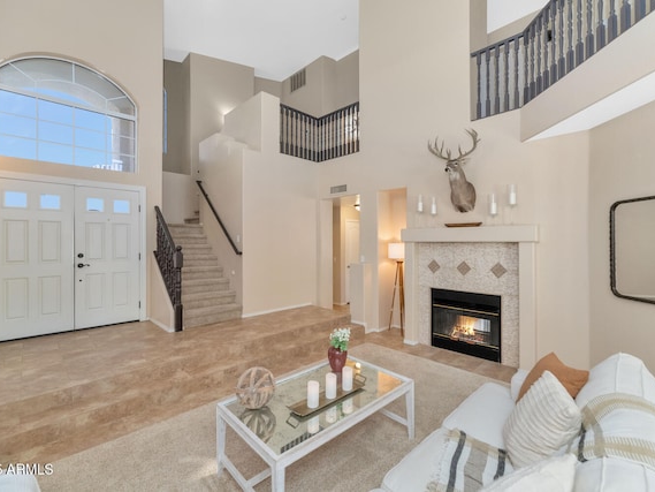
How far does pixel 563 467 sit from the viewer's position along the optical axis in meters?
0.98

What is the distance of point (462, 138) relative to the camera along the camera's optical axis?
448 cm

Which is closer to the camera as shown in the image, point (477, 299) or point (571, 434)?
point (571, 434)

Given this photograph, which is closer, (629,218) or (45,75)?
(629,218)

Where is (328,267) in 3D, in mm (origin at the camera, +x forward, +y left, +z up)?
(6624, -37, -472)

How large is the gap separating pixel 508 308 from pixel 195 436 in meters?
3.94

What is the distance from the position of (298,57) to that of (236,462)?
880 centimetres

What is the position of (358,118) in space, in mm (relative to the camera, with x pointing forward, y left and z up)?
(5940, -614, 2482)

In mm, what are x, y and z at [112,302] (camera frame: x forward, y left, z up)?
(5017, 3427, -901)

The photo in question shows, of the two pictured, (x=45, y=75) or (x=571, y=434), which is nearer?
(x=571, y=434)

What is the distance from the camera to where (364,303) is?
18.4ft

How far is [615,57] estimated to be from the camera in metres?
2.53

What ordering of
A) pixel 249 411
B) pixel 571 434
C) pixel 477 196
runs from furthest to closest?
pixel 477 196
pixel 249 411
pixel 571 434

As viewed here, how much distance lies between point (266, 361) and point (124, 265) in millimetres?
2968

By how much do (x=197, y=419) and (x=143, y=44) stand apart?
5.90 metres

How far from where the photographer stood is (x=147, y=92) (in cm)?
538

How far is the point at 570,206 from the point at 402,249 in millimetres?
2550

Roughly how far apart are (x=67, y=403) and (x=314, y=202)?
4.94 meters

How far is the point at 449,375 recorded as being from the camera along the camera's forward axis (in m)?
3.81

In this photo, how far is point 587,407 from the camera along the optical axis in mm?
1485

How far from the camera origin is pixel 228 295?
5.63m

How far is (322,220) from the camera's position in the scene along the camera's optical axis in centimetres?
660

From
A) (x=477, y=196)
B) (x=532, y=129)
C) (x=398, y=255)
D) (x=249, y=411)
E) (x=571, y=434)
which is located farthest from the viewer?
(x=398, y=255)
